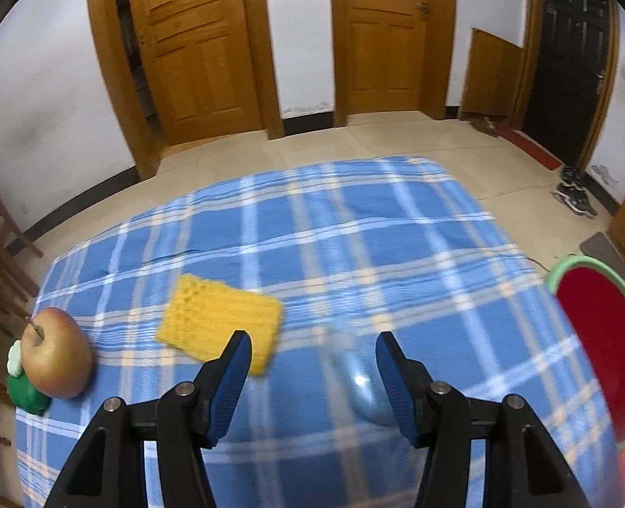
Q: Which is the far one, the blue plaid tablecloth located at <363, 249> or the point at <151, 215>?
A: The point at <151, 215>
Q: What's the depth to the point at <341, 467>?
A: 10.8 centimetres
Q: I'm checking: the point at <310, 225> further than 40 centimetres from the camera? Return a boolean.
A: False
Q: distance from the point at <151, 215> to the blue plaid tablecloth located at <363, 249>?
A: 22.2 centimetres
Q: how far the point at <341, 467> from the point at <166, 81>
A: 209.8 centimetres
Q: What's the range from the camera to the point at <360, 52>?
A: 147.4 centimetres
Q: In the actual world, the point at <310, 225> is how far from the point at <327, 199>?
A: 3.6 centimetres
